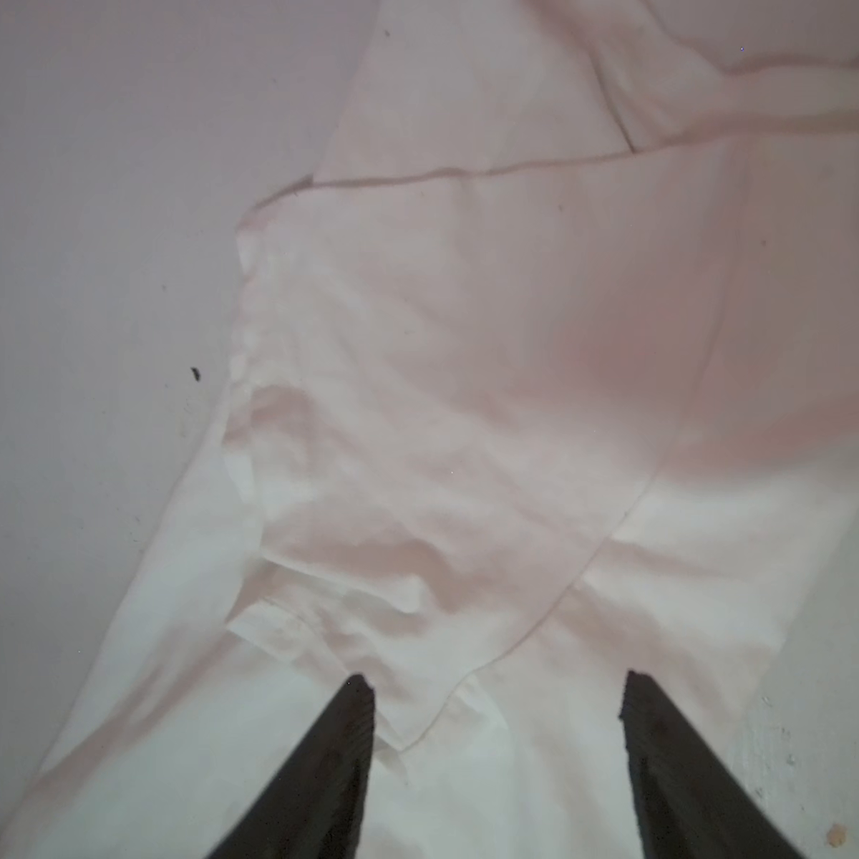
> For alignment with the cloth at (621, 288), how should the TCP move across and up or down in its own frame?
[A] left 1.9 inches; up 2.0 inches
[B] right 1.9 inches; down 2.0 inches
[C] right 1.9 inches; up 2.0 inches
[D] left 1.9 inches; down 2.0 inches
C
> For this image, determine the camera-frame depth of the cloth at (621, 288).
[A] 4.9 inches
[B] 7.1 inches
B
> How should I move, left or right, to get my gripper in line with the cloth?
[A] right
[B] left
A
